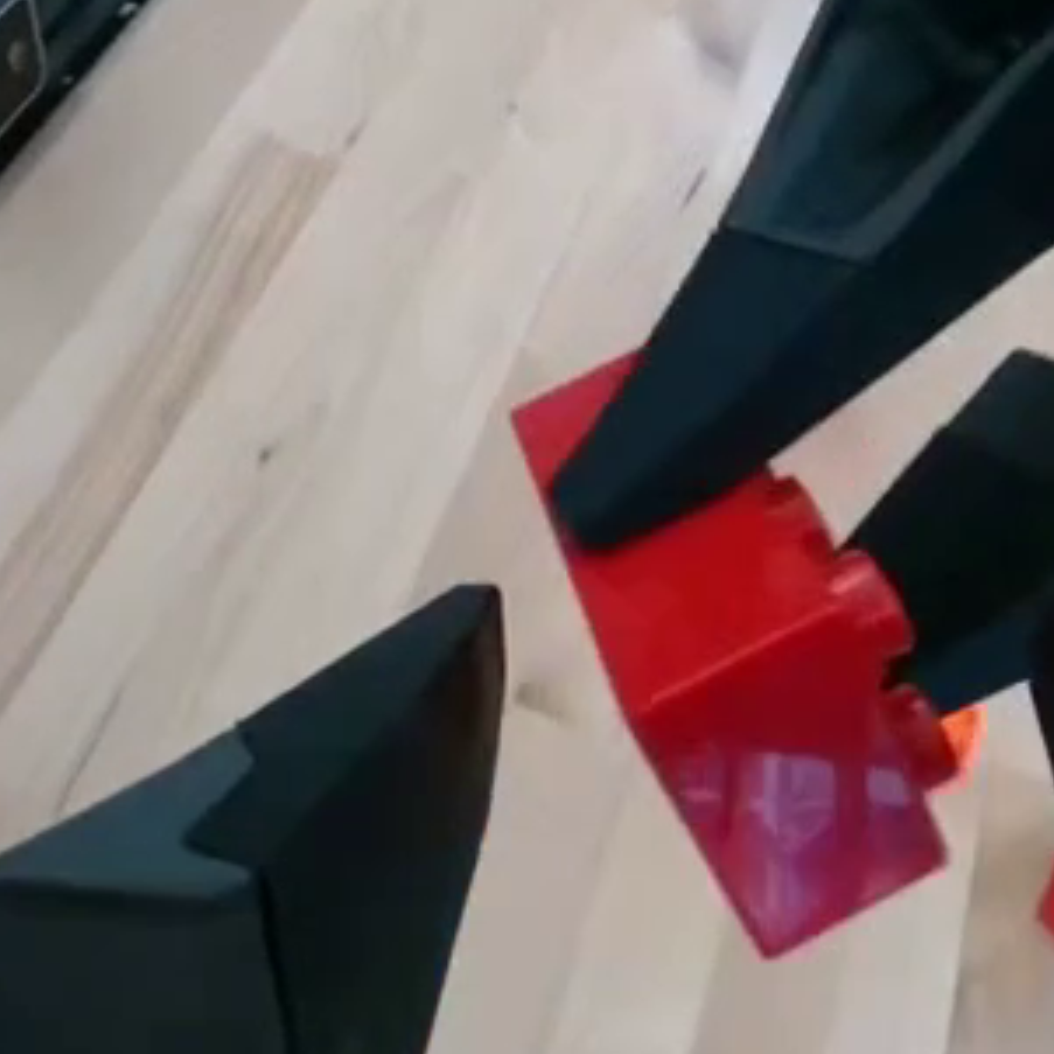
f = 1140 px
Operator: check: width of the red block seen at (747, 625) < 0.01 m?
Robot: No
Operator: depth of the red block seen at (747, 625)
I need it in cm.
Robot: 9.5
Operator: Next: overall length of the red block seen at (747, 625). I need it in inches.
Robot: 1.5
